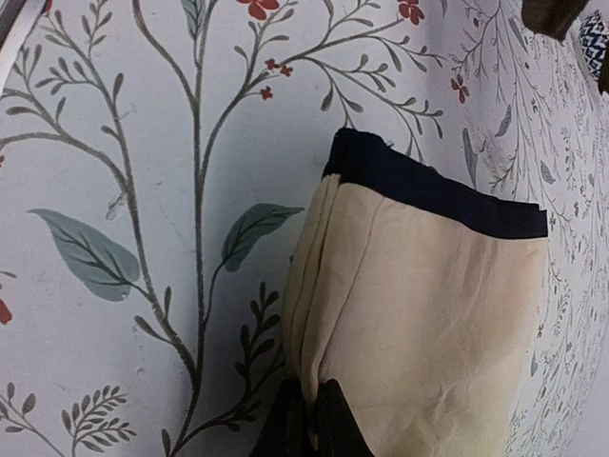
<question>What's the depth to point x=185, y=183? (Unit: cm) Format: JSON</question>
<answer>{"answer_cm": 8.1}</answer>
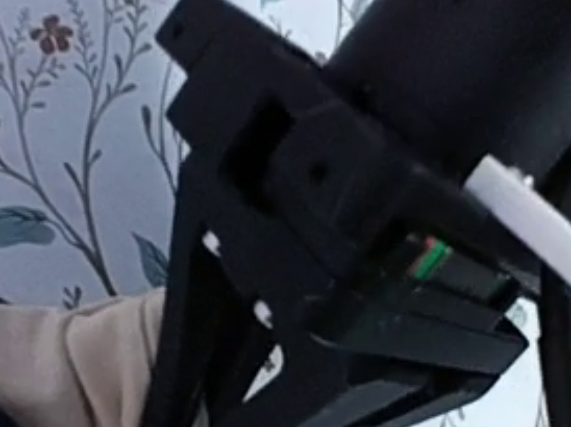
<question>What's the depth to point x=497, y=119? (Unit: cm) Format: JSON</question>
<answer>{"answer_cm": 11.1}</answer>
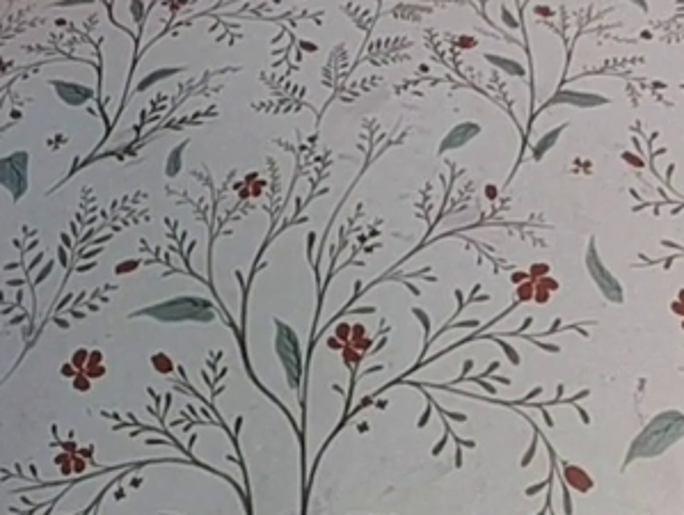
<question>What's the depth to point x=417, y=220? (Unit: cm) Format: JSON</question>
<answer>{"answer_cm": 30.8}</answer>
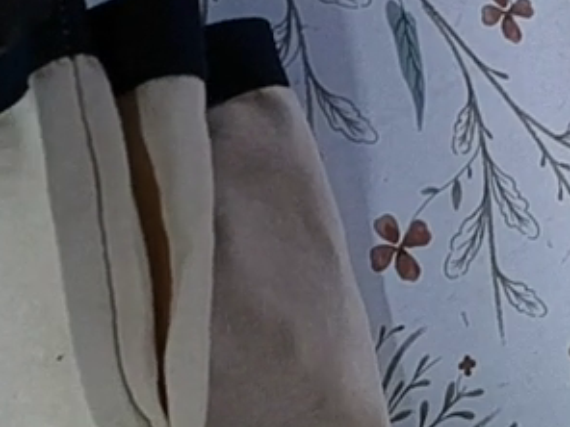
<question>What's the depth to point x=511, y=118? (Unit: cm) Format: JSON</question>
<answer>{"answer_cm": 14.5}</answer>
